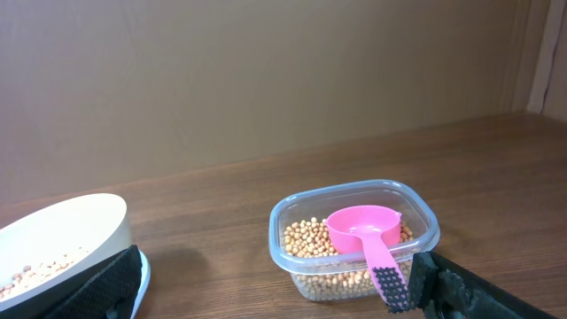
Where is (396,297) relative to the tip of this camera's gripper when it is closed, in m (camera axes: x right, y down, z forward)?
(0.075, 0.054, 0.088)

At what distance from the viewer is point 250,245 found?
38.9 centimetres

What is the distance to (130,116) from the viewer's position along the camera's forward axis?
0.590m

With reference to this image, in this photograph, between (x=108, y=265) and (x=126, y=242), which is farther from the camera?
(x=126, y=242)

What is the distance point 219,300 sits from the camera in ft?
1.033

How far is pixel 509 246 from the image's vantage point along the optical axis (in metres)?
0.308

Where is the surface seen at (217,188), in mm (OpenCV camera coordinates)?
(-120, 56, 549)

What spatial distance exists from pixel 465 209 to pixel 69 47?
70.9 cm

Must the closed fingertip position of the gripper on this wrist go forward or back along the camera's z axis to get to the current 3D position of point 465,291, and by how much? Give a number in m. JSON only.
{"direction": "back", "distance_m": 0.023}

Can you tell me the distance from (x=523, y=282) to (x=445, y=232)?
0.085 meters

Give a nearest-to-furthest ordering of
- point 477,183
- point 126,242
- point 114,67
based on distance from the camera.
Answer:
point 126,242
point 477,183
point 114,67

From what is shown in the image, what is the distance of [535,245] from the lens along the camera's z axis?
30.5 centimetres

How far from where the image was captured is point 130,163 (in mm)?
636

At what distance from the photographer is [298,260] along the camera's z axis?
0.813ft

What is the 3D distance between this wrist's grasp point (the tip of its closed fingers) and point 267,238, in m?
0.309

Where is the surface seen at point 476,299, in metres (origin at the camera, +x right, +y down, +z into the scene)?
(0.047, 0.034, 0.068)

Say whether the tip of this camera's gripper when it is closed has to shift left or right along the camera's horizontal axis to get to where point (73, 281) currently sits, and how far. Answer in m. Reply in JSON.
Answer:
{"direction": "left", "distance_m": 0.049}

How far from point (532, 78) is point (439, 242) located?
0.502 metres

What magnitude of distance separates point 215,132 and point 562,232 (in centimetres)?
55.6

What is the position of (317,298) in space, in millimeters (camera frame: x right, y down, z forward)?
(36, 137, 281)

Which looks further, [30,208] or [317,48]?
[30,208]

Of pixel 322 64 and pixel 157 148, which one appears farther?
pixel 157 148

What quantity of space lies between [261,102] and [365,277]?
0.414 meters

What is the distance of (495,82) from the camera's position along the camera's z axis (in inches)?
23.39

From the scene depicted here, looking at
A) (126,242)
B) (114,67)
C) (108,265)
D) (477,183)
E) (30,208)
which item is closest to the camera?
(108,265)

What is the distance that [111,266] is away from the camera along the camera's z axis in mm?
78

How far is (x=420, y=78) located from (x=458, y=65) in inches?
3.07
